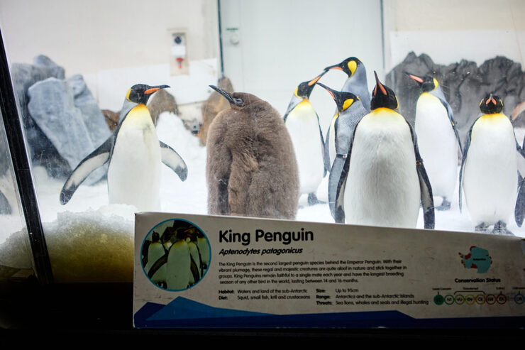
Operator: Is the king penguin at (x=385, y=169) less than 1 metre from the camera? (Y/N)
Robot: N
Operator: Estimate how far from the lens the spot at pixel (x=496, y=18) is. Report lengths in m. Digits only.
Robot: 2.65
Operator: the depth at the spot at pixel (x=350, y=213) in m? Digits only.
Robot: 2.79
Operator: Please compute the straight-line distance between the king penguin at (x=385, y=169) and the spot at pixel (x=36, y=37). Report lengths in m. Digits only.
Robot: 1.61
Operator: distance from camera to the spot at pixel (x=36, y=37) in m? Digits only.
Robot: 2.78
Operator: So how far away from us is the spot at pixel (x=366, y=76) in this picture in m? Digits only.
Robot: 2.73
